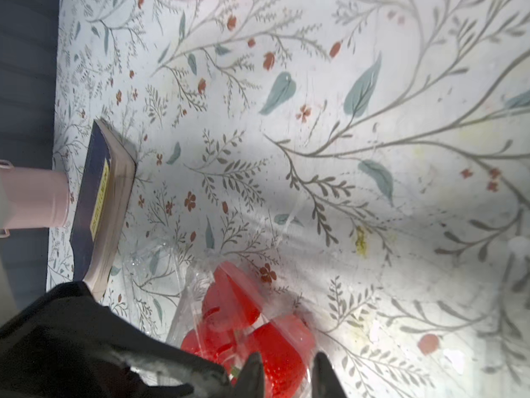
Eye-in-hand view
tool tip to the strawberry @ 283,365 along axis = 34 millimeters
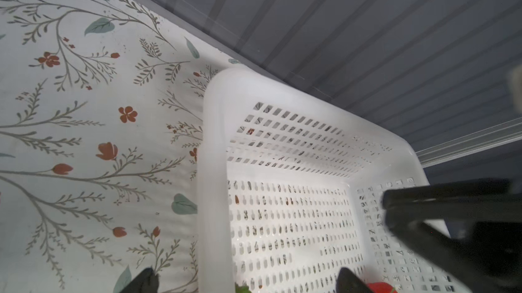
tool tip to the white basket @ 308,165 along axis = 185 millimeters
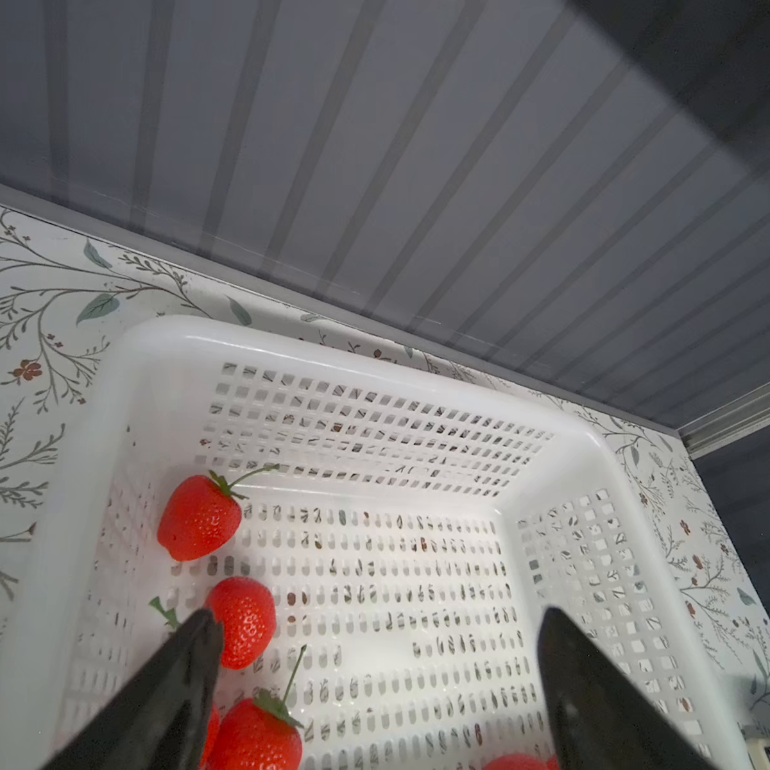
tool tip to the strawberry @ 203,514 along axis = 117 millimeters
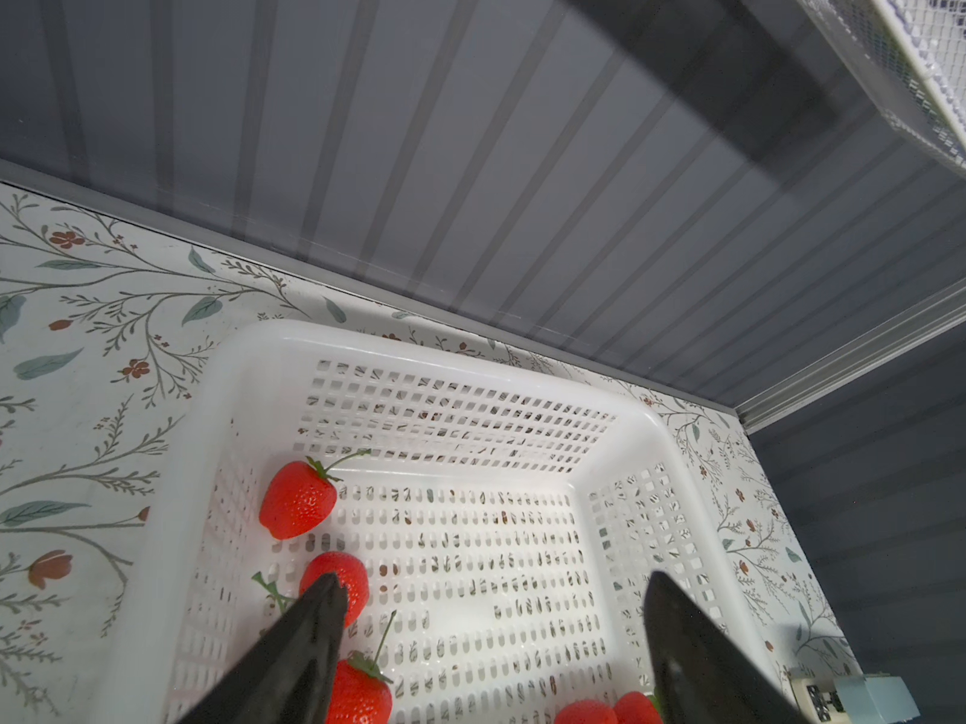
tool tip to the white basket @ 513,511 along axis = 200 millimeters
